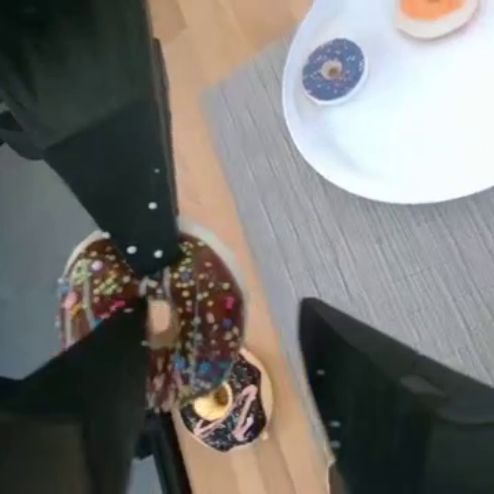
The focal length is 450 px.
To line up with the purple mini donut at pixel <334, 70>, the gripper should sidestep right.
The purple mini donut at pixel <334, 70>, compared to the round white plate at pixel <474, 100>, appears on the left side in the image.
